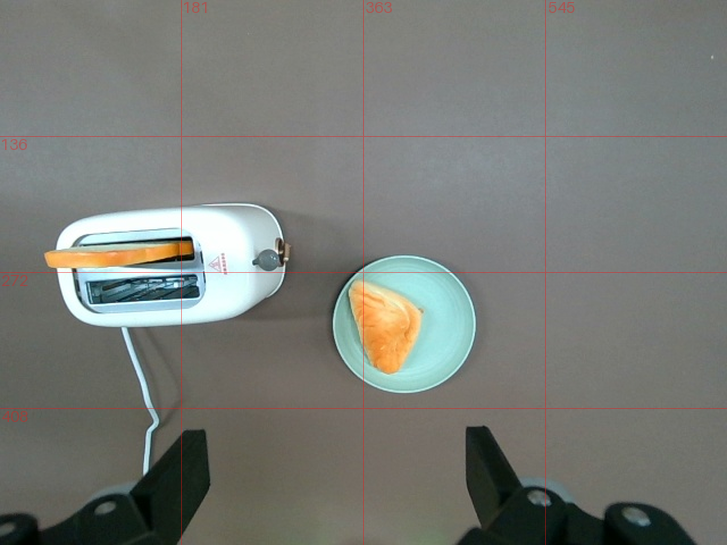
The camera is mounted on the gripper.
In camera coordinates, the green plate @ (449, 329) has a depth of 0.632 m.
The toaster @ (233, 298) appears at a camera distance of 0.481 m.
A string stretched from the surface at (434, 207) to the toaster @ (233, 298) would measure 0.299 m.
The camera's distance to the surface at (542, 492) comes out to 0.093 m.
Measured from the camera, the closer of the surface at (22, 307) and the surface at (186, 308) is the surface at (186, 308).
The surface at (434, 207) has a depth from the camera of 0.612 m.
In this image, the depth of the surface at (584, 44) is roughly 0.572 m.
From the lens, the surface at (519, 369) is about 0.641 m away.
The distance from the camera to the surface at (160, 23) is 0.593 m.
